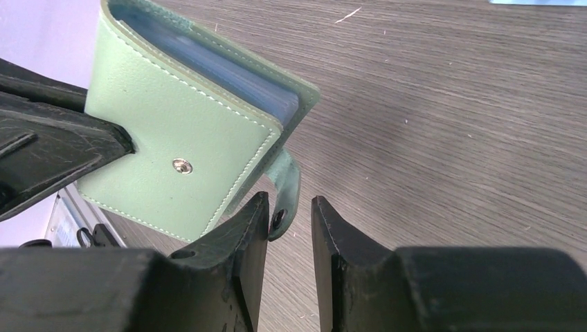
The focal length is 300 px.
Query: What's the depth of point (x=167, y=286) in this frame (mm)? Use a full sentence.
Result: From the lens, point (x=167, y=286) is about 40 mm away.
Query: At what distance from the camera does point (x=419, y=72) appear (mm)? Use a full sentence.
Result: Point (x=419, y=72) appears at a camera distance of 225 mm.
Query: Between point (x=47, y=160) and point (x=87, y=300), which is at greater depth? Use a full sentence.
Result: Between point (x=47, y=160) and point (x=87, y=300), the object deeper in the scene is point (x=47, y=160).
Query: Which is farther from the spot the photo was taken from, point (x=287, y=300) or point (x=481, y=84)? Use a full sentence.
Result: In this photo, of point (x=287, y=300) and point (x=481, y=84), the more distant one is point (x=287, y=300).
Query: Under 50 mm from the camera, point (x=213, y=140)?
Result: no
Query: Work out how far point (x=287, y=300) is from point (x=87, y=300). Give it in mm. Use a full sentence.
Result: As the crow flies, point (x=287, y=300) to point (x=87, y=300) is 264 mm.
